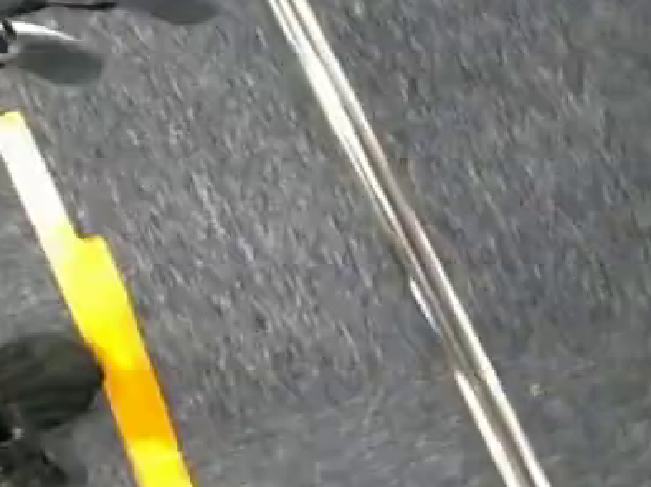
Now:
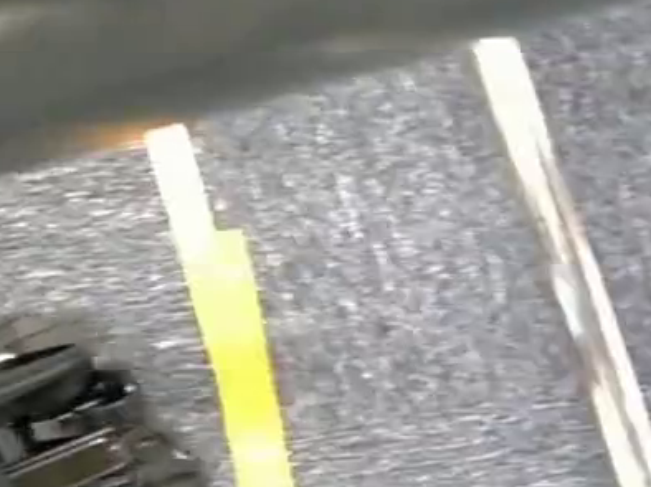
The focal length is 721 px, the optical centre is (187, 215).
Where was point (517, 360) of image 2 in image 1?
[392, 340]
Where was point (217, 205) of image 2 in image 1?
[78, 213]
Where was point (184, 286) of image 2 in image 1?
[58, 296]
